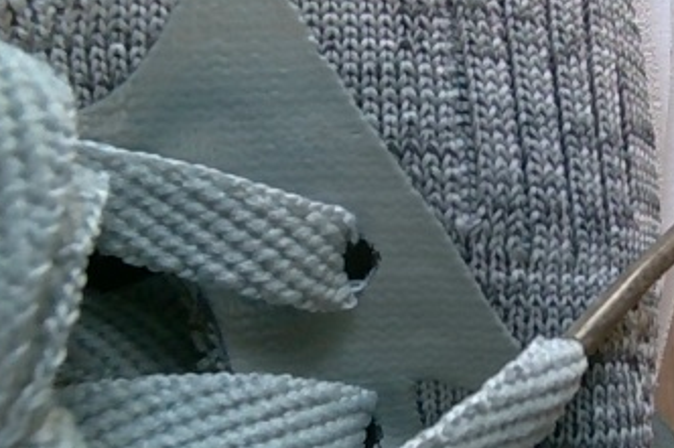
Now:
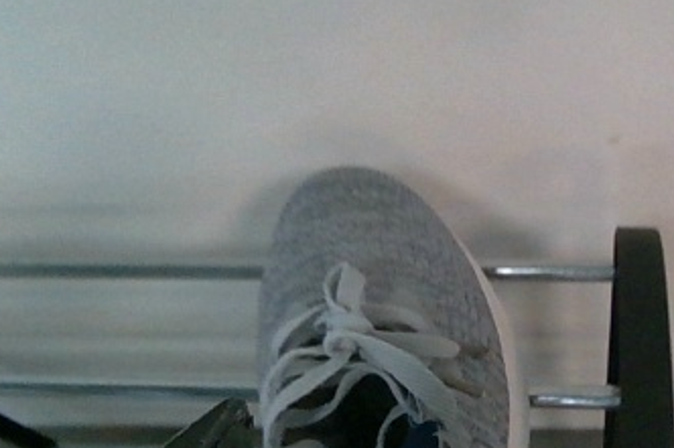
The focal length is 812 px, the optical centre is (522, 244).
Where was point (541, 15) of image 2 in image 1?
out of view
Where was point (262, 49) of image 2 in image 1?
out of view
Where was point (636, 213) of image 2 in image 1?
out of view
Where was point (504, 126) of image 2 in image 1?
out of view
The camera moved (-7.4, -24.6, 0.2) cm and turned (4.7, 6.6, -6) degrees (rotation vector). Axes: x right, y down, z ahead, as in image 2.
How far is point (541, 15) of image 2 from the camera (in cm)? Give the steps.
Same point in image 1: out of view, so can't triangulate
Depth by eye ~ 28.6 cm
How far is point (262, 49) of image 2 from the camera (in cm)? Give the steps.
Same point in image 1: out of view, so can't triangulate
Depth by eye ~ 30.3 cm
